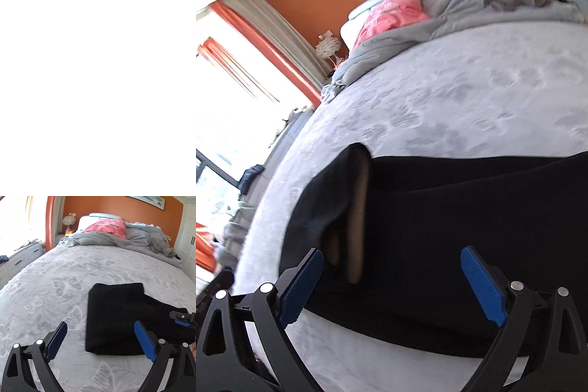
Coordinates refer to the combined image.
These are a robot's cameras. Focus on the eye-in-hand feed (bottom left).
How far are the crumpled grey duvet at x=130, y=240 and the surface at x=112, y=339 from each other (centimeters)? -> 131.5 cm
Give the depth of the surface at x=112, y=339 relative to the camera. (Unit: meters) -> 0.189 m
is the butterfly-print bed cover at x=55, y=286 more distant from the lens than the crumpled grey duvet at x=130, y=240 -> no
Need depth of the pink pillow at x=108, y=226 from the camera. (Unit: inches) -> 38.6 in
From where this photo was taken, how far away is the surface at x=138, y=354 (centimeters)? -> 18.5 cm
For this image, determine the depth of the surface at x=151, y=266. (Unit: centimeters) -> 68.7 cm
